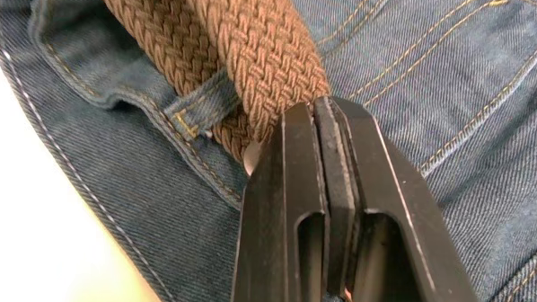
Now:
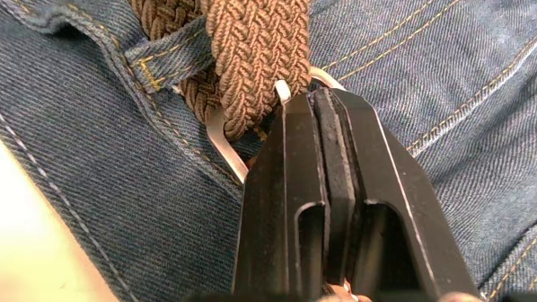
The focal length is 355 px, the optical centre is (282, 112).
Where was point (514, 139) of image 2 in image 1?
[519, 153]
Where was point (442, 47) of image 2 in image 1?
[440, 75]
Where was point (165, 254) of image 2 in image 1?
[209, 279]
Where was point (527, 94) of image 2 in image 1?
[534, 107]
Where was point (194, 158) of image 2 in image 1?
[227, 196]
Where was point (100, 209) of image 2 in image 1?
[155, 245]
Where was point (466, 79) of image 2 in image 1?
[466, 102]
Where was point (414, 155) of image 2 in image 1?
[422, 177]
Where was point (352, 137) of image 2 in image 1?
on the gripper
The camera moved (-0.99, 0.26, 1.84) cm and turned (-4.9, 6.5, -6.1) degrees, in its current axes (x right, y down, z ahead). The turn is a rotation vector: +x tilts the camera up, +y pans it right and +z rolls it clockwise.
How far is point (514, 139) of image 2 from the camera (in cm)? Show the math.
In image 1: (519, 153)
Lens distortion: small
Without the rotation = (519, 153) rotated by (4.9, -6.5, 6.1) degrees = (459, 142)
Disparity in x = 459 − 514 = -55 px
Pixels from centre = 459 − 282 = 177 px
Depth = (focal length × move right − pixels from centre × move ahead) ÷ disparity = (355 × (-0.99) − 177 × 1.84) ÷ (-55) = (-351.45 − 325.68) ÷ (-55) = -677.13 ÷ (-55) = 12.3 cm
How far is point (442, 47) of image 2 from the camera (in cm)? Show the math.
In image 1: (440, 75)
Lens distortion: small
Without the rotation = (440, 75) rotated by (4.9, -6.5, 6.1) degrees = (400, 61)
Disparity in x = 400 − 442 = -42 px
Pixels from centre = 400 − 282 = 118 px
Depth = (focal length × move right − pixels from centre × move ahead) ÷ disparity = (355 × (-0.99) − 118 × 1.84) ÷ (-42) = (-351.45 − 217.12) ÷ (-42) = -568.57 ÷ (-42) = 13.5 cm
